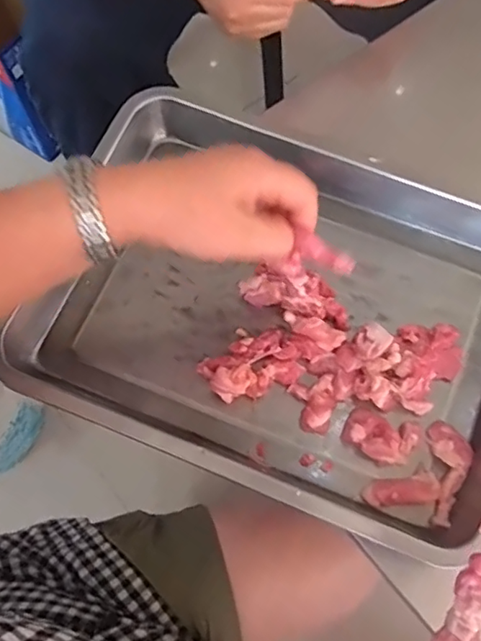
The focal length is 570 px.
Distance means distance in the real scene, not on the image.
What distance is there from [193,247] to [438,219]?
0.274 meters

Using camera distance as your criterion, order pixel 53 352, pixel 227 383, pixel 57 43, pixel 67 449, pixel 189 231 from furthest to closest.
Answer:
pixel 67 449 > pixel 57 43 > pixel 53 352 > pixel 227 383 > pixel 189 231

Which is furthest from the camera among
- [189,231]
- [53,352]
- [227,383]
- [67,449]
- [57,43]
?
[67,449]

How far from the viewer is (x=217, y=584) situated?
479 millimetres

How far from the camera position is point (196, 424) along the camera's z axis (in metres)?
0.448

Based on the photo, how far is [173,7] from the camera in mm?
666

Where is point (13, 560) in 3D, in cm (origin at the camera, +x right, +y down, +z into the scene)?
(-19.4, 20.6, 48.2)

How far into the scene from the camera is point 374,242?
0.485 meters

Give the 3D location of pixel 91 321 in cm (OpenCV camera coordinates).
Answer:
(-12.2, 0.1, 47.0)

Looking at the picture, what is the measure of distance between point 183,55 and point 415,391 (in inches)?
41.77

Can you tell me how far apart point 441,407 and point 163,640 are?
0.283m

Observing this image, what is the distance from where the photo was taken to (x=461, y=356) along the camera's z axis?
0.449 m

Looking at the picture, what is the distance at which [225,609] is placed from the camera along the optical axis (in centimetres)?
47.6

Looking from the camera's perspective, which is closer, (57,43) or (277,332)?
(277,332)

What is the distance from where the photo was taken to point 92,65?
67.8 cm

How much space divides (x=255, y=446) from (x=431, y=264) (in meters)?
0.215

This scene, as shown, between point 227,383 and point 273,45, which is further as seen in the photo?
point 273,45

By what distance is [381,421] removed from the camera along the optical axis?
1.388ft

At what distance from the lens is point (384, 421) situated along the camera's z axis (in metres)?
0.421

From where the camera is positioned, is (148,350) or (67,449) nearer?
(148,350)

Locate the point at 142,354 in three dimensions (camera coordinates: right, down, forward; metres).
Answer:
(-0.080, 0.029, 0.471)

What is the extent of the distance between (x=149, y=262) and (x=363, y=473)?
24.5cm

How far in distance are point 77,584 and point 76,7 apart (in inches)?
23.14
